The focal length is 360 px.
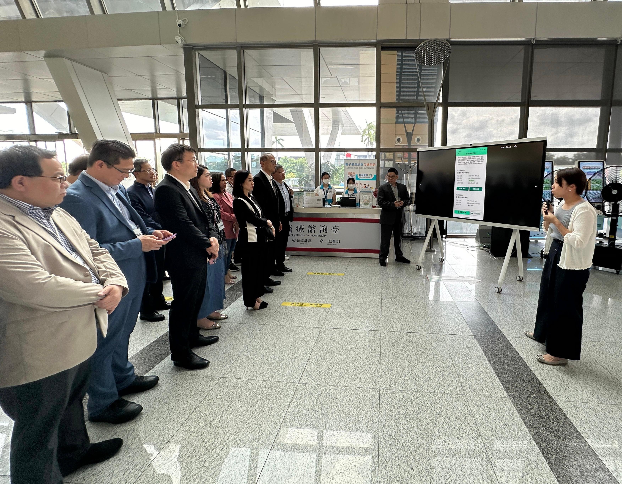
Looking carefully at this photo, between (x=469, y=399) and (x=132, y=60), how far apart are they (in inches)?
357

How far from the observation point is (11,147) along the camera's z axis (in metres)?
1.32

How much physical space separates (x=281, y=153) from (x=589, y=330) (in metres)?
6.35

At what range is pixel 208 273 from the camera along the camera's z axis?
11.0 ft

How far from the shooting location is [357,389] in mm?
2402

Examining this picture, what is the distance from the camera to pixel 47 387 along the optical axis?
1.33 m

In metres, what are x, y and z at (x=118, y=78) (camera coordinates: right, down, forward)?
(-4.95, -4.19, 9.24)

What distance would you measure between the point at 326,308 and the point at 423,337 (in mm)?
1135

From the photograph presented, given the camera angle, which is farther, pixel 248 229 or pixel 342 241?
pixel 342 241

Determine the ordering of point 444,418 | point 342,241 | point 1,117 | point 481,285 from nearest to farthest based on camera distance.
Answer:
point 444,418 < point 481,285 < point 342,241 < point 1,117

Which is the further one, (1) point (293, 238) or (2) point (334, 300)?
(1) point (293, 238)

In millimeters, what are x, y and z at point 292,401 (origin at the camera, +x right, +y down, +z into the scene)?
(-115, 1008, 2279)

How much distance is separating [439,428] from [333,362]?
0.95 m

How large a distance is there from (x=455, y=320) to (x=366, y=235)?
304cm

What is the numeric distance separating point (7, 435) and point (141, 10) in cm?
814

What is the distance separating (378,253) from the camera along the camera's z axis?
6477 mm

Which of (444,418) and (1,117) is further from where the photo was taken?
(1,117)

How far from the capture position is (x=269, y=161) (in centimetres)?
461

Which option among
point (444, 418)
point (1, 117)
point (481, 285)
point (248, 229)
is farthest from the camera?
point (1, 117)

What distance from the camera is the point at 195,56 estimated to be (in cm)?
765

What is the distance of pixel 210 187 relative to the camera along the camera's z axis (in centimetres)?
443

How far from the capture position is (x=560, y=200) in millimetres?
6691

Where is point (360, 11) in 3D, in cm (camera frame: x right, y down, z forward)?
(98, -451, 704)
